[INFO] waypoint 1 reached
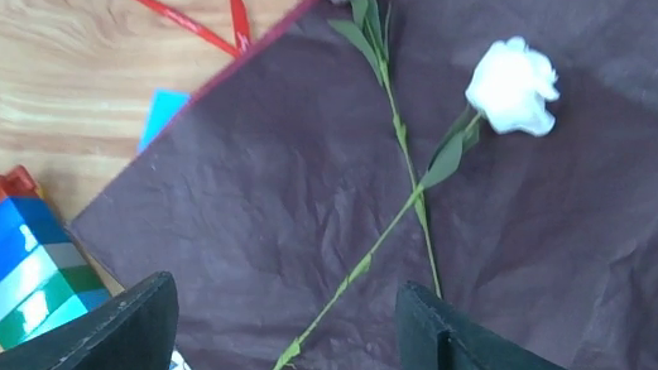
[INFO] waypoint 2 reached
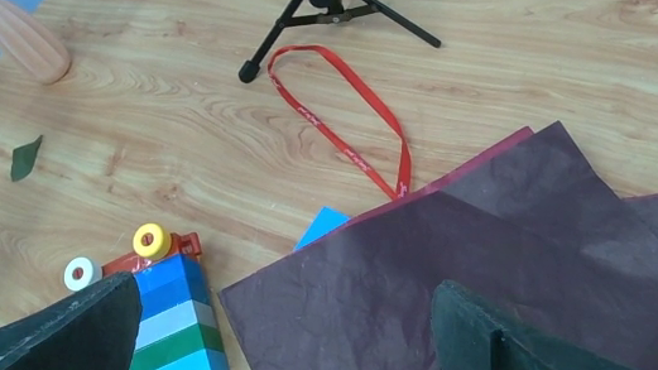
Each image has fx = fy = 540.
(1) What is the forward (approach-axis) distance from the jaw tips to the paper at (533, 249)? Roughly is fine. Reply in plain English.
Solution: 0.13 m forward.
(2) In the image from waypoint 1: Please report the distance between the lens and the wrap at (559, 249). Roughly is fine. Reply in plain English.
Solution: The depth is 0.26 m.
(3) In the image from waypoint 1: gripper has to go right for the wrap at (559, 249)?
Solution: yes
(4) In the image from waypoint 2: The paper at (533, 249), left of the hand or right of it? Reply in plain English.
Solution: right
